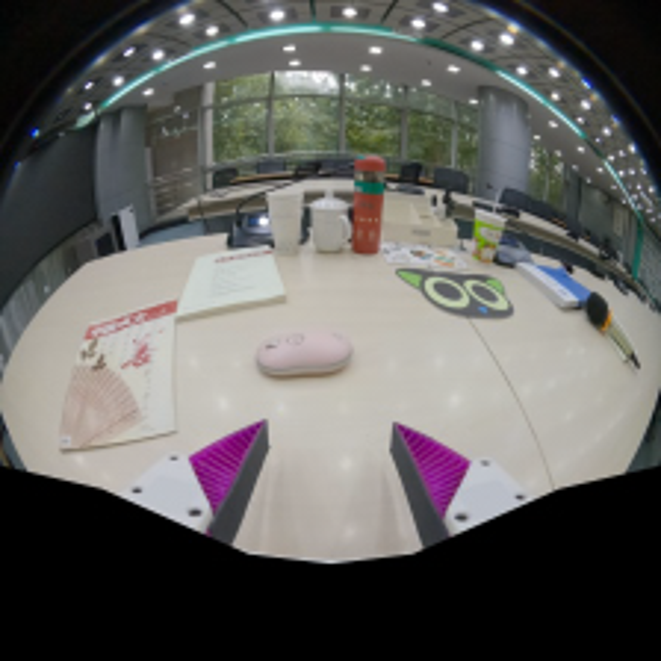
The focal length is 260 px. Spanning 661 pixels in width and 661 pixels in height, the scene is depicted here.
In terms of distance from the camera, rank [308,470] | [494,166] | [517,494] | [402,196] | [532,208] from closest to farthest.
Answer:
[517,494]
[308,470]
[402,196]
[532,208]
[494,166]

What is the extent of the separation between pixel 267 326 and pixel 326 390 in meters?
0.14

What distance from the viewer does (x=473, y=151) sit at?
4.24 metres

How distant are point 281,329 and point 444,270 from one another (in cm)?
38.0

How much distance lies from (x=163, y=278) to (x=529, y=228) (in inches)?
98.89

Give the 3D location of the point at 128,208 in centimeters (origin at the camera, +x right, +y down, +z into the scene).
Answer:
(-325.7, -195.5, 276.7)

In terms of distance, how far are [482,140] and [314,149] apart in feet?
10.58

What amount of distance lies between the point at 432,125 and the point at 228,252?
19.588 feet

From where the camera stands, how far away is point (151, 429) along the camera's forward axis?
201 mm

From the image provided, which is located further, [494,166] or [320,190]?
[494,166]

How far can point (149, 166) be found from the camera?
338.3 cm

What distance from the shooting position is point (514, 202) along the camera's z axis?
104.27 inches

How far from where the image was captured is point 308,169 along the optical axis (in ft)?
7.75

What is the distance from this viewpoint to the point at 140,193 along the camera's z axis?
3378 millimetres

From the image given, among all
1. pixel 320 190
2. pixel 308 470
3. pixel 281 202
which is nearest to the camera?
pixel 308 470

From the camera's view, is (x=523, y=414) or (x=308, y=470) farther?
(x=523, y=414)

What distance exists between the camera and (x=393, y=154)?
439.2 centimetres

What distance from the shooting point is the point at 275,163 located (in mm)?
3631

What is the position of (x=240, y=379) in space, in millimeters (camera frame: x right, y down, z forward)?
(-100, 55, 270)

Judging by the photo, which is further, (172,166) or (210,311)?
(172,166)

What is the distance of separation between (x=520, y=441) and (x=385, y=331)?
0.738 ft

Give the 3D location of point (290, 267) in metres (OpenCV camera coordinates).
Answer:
(-0.080, -0.125, 0.501)

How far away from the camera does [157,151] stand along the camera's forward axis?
3.29 m
